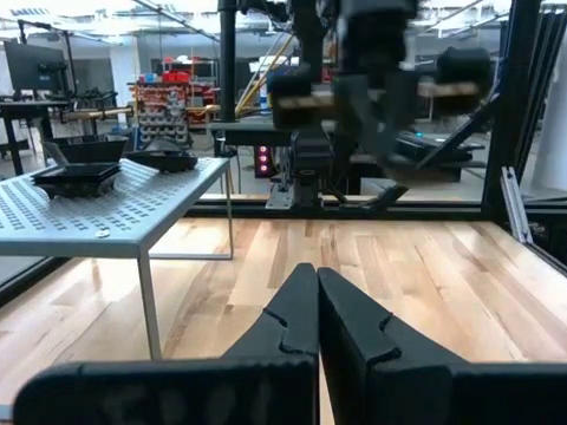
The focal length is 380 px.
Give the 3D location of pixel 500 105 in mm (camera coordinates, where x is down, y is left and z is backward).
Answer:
(-199, -404, -707)

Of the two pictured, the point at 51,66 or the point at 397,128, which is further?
the point at 51,66

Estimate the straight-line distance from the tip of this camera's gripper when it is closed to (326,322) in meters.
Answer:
0.025

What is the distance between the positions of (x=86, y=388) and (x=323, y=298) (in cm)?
5.8

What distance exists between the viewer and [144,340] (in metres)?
0.417

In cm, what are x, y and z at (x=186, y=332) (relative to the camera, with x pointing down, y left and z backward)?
(13.4, 10.9, -42.7)

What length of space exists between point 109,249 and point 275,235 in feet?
1.507

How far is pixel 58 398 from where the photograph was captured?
0.117ft

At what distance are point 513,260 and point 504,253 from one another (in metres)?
0.027

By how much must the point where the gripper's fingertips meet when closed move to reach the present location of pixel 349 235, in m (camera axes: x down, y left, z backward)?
(0.023, -0.111, -0.605)

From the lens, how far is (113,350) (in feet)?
1.313

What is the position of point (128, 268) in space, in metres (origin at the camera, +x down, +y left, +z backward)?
(0.086, 0.237, -0.581)

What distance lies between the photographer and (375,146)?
0.307 meters

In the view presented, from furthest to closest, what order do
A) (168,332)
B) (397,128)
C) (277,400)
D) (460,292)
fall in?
(460,292) → (168,332) → (397,128) → (277,400)

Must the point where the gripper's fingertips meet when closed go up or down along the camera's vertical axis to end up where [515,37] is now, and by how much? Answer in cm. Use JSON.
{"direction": "up", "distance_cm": 32.5}

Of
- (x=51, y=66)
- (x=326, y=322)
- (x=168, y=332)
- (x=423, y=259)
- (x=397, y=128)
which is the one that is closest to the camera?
(x=326, y=322)

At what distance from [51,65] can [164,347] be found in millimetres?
3869

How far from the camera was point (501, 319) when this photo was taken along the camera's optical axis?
18.26 inches

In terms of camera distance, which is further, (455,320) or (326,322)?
(455,320)

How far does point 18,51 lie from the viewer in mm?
3191

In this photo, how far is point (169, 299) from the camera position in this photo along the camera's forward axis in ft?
1.643

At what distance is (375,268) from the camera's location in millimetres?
588

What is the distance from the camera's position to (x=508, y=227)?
2.515ft

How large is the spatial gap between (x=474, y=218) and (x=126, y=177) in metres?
0.686

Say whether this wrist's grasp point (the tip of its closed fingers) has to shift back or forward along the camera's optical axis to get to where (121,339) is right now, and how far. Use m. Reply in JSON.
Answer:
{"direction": "forward", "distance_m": 0.304}

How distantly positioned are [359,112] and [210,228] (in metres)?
0.498

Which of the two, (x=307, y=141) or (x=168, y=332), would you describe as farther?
(x=307, y=141)
